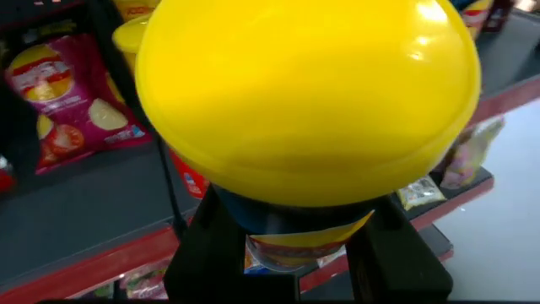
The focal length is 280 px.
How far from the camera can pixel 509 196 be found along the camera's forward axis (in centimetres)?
149.5

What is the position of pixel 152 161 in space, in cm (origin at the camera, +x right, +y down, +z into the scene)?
(-18.0, 0.6, 42.1)

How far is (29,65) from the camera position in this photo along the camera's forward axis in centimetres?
37.4

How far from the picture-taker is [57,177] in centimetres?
41.1

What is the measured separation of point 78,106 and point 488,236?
1764mm

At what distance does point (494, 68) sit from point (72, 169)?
2.547ft

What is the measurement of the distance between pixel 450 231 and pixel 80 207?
1630mm

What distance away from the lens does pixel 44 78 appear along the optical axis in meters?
0.374

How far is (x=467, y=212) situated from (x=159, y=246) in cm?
168.4

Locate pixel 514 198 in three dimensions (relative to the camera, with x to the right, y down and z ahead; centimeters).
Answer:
(133.1, 21.9, 148.3)

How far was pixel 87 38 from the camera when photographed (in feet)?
1.345

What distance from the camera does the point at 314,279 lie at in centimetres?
70.1

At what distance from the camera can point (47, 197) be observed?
15.15 inches

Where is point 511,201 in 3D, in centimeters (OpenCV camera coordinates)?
(131.7, 23.7, 148.2)

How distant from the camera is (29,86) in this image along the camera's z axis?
14.66 inches

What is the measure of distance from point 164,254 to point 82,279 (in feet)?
0.311

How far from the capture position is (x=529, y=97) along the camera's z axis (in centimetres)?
50.9

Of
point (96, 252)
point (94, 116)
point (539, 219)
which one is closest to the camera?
point (96, 252)

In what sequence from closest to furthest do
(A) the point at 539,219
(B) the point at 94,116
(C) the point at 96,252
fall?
(C) the point at 96,252, (B) the point at 94,116, (A) the point at 539,219

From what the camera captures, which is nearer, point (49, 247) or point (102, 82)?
point (49, 247)

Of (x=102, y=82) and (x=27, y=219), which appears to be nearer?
(x=27, y=219)

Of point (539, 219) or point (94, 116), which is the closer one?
point (94, 116)

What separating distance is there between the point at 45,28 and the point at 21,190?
0.237 m
